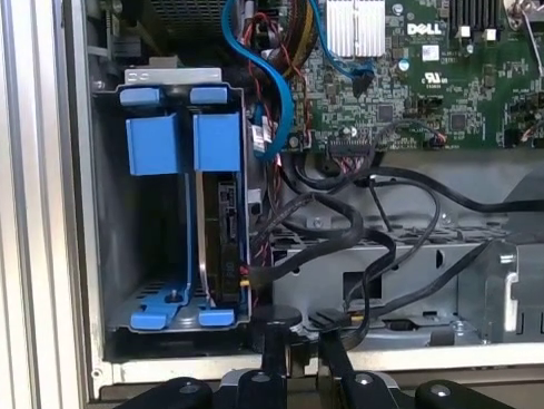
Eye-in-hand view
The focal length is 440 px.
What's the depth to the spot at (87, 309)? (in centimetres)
19.6 centimetres.
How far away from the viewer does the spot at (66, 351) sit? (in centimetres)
35.5 centimetres.
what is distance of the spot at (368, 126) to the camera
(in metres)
0.345 metres.
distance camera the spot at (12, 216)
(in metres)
0.348 metres.
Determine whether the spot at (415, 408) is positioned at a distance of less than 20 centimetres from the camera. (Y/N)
Y.
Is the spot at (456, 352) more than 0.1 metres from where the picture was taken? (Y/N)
Y.
